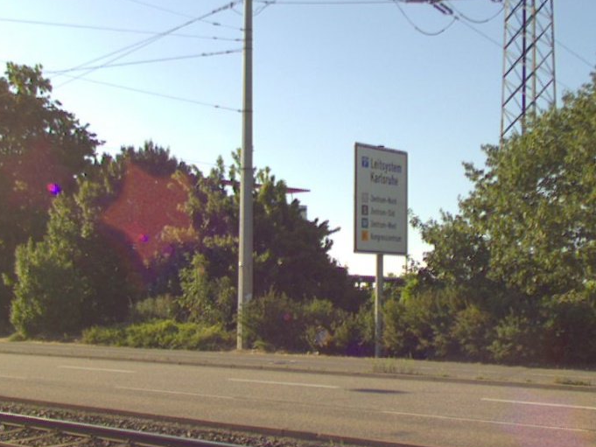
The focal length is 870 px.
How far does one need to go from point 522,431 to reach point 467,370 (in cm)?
992

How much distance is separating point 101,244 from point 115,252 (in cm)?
145

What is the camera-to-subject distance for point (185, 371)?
840 inches

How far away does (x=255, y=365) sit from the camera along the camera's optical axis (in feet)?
75.2

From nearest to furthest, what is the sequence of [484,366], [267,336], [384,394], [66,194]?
[384,394], [484,366], [267,336], [66,194]

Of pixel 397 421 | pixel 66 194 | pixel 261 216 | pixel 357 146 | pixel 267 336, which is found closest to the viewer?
pixel 397 421

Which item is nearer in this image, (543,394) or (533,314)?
(543,394)

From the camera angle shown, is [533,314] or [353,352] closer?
[533,314]

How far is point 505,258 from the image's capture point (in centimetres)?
2929

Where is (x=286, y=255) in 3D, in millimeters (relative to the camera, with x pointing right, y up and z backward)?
(-461, -1232, -33719)

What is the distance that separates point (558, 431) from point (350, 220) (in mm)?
13658

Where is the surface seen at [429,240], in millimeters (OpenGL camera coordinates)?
(4629, -607, -31466)

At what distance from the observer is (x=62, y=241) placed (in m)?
37.3

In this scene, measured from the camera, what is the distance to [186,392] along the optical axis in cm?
1530

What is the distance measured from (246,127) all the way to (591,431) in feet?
63.2

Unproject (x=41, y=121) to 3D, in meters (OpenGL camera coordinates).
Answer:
(-13.97, 5.41, -47.03)

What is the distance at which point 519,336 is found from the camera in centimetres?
2166

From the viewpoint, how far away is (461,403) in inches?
553

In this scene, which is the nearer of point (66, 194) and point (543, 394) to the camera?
point (543, 394)

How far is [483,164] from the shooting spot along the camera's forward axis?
31.0 meters

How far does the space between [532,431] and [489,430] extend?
0.52 m

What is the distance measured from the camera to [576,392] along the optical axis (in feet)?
55.8

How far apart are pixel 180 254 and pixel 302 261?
531cm
